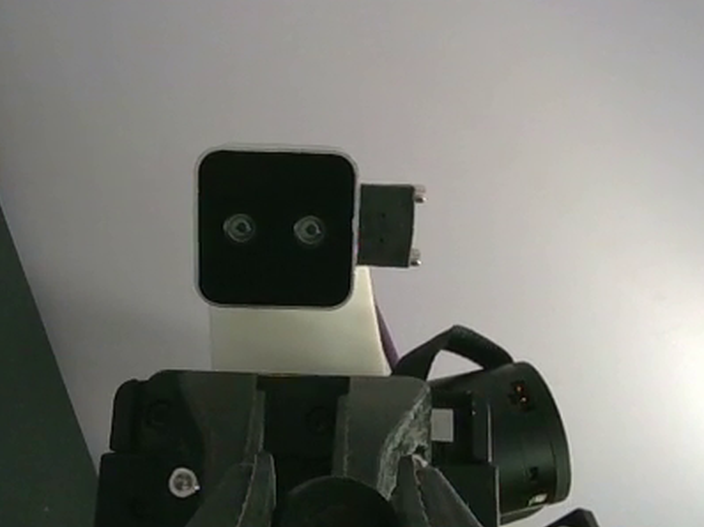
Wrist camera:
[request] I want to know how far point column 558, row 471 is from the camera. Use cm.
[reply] Maybe 25.1 centimeters.
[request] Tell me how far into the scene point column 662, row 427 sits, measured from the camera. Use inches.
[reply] 30.8 inches, roughly.
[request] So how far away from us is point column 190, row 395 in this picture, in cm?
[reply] Roughly 15.5 centimeters.
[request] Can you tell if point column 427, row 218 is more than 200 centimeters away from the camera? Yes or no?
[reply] no
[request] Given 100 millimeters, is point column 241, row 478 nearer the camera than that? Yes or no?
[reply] yes
